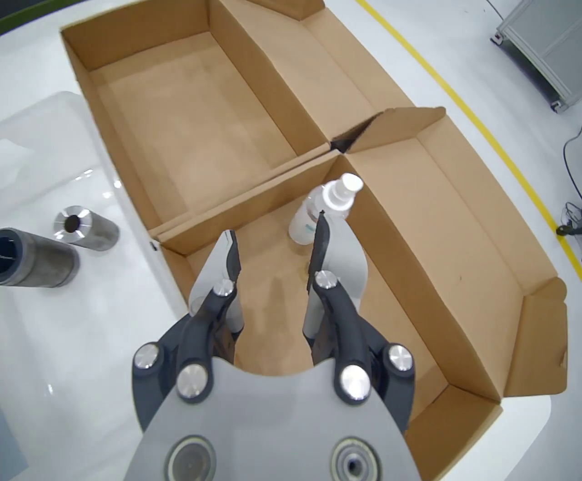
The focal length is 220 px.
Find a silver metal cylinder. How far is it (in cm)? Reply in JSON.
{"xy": [86, 228], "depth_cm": 20.9}
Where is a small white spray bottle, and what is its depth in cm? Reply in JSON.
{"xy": [333, 195], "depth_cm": 16.5}
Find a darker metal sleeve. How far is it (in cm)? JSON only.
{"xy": [37, 265], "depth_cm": 19.1}
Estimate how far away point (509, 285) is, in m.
0.296
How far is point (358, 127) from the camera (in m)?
0.233
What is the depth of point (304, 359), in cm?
24.8
